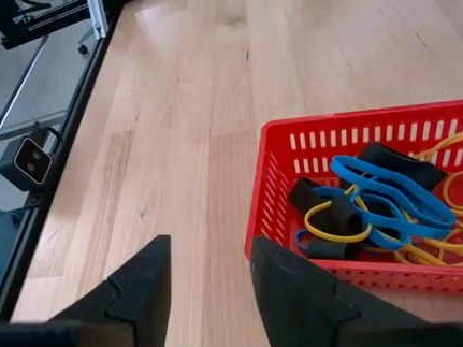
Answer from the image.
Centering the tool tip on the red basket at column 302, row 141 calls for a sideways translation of seventy-eight millimetres right.
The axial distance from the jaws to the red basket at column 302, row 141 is one hundred sixty millimetres.
